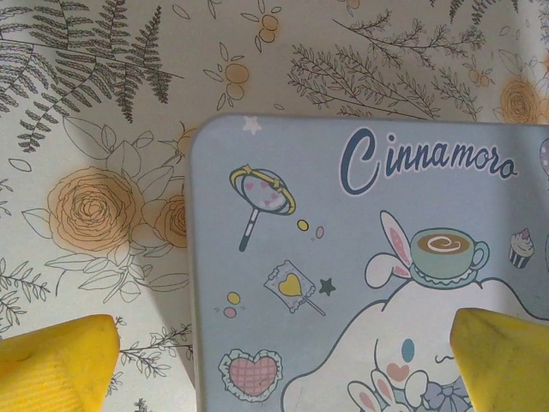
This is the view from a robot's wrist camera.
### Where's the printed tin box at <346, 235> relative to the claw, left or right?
right

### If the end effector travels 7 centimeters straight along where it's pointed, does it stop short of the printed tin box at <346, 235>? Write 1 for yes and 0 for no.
0

